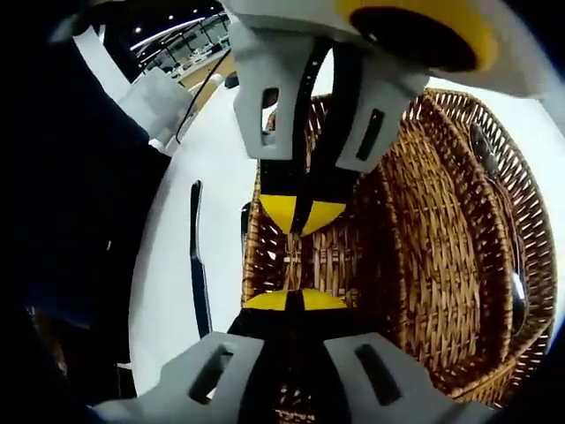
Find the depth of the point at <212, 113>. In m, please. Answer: 0.36 metres.
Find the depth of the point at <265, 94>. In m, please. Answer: 0.06 metres.
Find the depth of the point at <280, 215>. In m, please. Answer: 0.11 metres.
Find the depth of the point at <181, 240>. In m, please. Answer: 0.20 metres.
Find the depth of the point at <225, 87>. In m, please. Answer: 0.43 metres.
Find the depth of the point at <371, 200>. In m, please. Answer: 0.14 metres.
